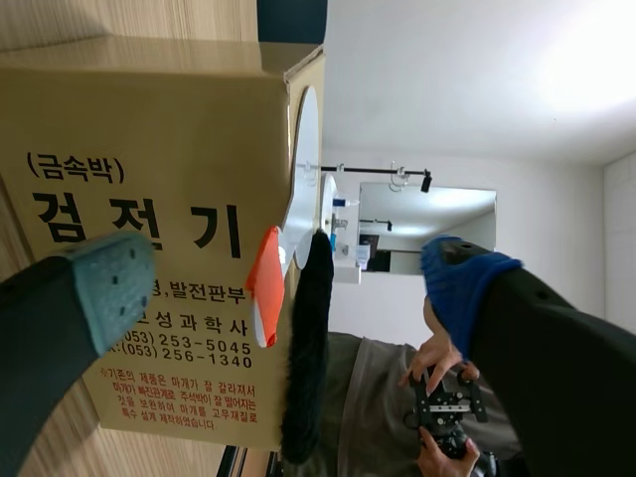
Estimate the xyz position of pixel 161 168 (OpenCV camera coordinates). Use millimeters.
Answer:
(-52, -22, 124)

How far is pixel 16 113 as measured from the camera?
0.119 m

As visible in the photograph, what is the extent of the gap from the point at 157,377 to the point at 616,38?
68.66 inches

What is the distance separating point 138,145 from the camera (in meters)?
0.120

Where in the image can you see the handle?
(266,299)

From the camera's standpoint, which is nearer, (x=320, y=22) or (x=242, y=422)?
(x=242, y=422)

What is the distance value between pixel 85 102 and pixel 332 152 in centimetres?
250.7

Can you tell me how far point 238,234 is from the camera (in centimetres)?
13.3

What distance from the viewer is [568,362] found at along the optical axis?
0.067 metres

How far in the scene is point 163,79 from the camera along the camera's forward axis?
0.110 meters

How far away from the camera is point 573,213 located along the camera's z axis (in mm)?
2335

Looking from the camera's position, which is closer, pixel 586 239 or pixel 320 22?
pixel 320 22

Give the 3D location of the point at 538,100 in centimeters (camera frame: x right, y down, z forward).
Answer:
(97.2, -61.5, 174.7)

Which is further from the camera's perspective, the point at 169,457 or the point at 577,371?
the point at 169,457

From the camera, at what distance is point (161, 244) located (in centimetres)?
13.8

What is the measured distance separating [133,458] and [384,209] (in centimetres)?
263.5

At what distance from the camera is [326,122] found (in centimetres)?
217.7

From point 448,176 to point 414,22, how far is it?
1.262 metres
